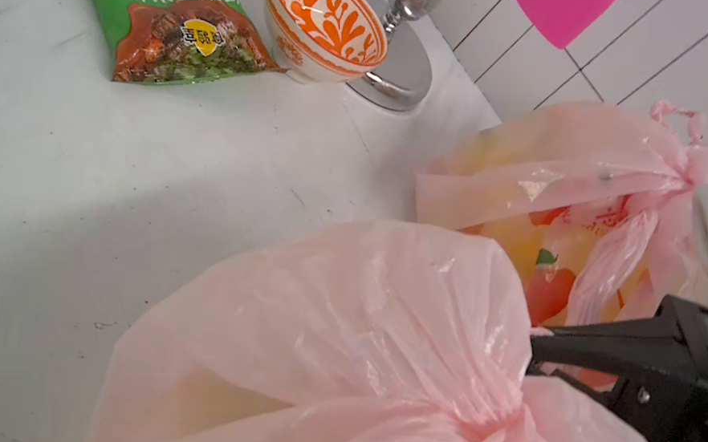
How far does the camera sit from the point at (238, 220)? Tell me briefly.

From the lens, the point at (238, 220) is about 35.2 centimeters away.

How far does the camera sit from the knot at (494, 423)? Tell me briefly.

From the lens, the knot at (494, 423) is about 14.5 centimeters away.

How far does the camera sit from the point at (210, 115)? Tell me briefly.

From the lens, the point at (210, 115) is about 38.3 centimeters away.

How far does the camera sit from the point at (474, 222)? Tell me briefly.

From the lens, the point at (474, 222) is about 41.4 centimeters away.

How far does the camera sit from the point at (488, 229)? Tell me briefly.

From the lens, the point at (488, 229) is about 41.4 centimeters away.

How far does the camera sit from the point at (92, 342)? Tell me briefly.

From the lens, the point at (92, 342) is about 25.7 centimeters away.

